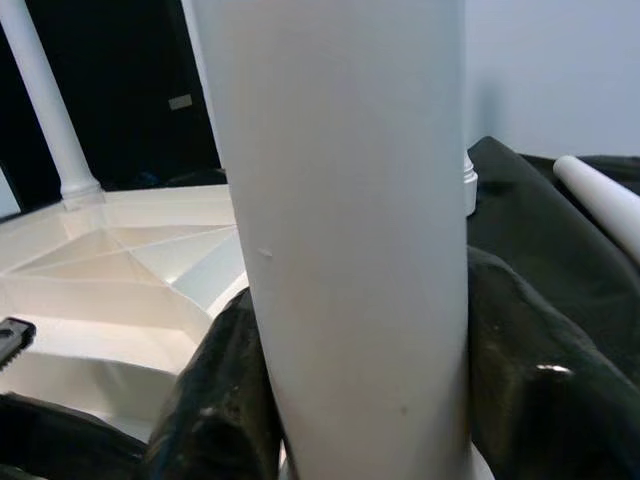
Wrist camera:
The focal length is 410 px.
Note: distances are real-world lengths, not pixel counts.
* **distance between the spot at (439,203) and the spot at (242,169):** 1.1in
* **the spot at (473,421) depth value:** 2.6in
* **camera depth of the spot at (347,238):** 2.1in
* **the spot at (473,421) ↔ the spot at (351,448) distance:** 0.8in
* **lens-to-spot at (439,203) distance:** 2.3in
